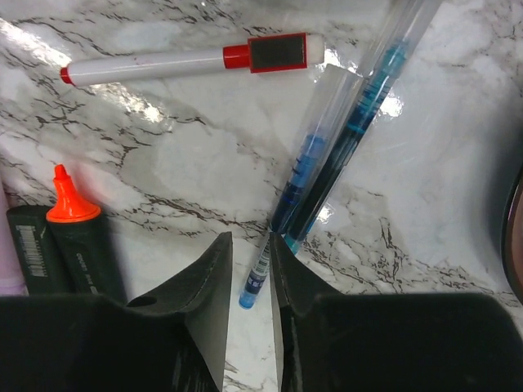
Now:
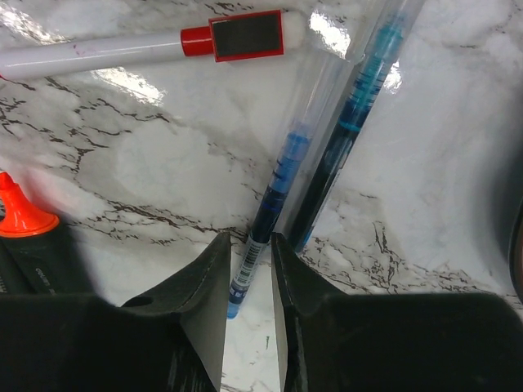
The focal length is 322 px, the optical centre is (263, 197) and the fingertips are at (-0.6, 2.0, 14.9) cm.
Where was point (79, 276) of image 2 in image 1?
[111, 265]
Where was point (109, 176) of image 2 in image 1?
[149, 172]
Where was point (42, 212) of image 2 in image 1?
[87, 202]
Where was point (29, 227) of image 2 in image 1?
[74, 214]
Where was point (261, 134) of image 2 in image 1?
[283, 136]
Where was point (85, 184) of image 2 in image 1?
[126, 179]
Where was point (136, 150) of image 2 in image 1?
[174, 149]
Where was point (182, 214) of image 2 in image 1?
[210, 207]
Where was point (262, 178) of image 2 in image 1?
[282, 176]
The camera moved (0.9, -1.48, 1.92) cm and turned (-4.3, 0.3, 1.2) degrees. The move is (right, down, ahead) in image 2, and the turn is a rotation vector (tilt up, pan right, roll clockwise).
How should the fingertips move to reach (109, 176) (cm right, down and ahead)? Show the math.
Same point in image 1: (149, 172)
Lens distortion: small
Corrected for the turn = (149, 172) rotated by (4.3, -0.3, -1.2) degrees = (145, 150)
Parallax in x = 145 − 109 = 36 px
Pixels from centre = 145 − 263 = -118 px
Depth = (focal length × move right − pixels from centre × move ahead) ÷ parallax = (322 × 0.9 − (-118) × 1.92) ÷ 36 = (289.8 − (-226.56)) ÷ 36 = 516.36 ÷ 36 = 14.3 cm
Right of the camera = (x − centre x) × depth ÷ focal length = (109 − 263) × 14.3 ÷ 322 = -6.8 cm
Down from the camera = (y − centre y) × depth ÷ focal length = (176 − 197) × 14.3 ÷ 322 = -0.9 cm
From the fingertips = (right, down, depth) − fingertips = (-6.8, -0.9, 14.3) − (-0.6, 2.0, 14.9) = (-6.2, -2.9, -0.6) cm
Between the fingers? no
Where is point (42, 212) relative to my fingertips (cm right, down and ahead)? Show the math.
Same point in image 1: (87, 202)
Lens distortion: small
Corrected for the turn = (87, 202) rotated by (4.3, -0.3, -1.2) degrees = (84, 182)
Parallax in x = 84 − 42 = 42 px
Pixels from centre = 84 − 263 = -179 px
Depth = (focal length × move right − pixels from centre × move ahead) ÷ parallax = (322 × 0.9 − (-179) × 1.92) ÷ 42 = (289.8 − (-343.68)) ÷ 42 = 633.48 ÷ 42 = 15.1 cm
Right of the camera = (x − centre x) × depth ÷ focal length = (42 − 263) × 15.1 ÷ 322 = -10.4 cm
Down from the camera = (y − centre y) × depth ÷ focal length = (212 − 197) × 15.1 ÷ 322 = 0.7 cm
From the fingertips = (right, down, depth) − fingertips = (-10.4, 0.7, 15.1) − (-0.6, 2.0, 14.9) = (-9.8, -1.3, 0.2) cm
Between the fingers? no
